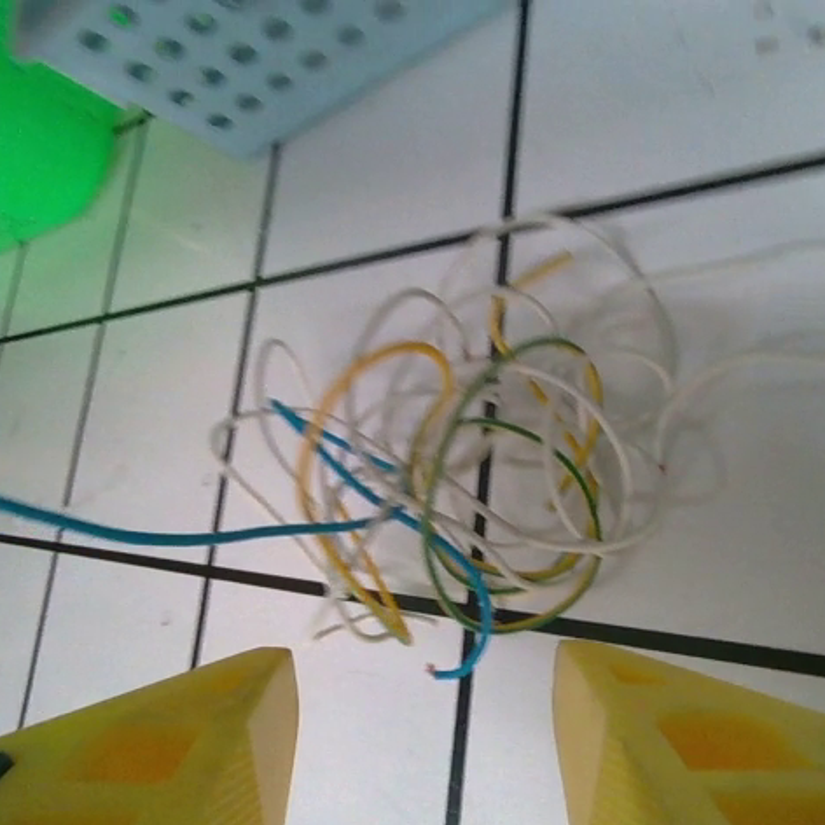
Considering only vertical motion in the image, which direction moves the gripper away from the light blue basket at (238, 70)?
down
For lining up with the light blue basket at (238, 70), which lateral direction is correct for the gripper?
left
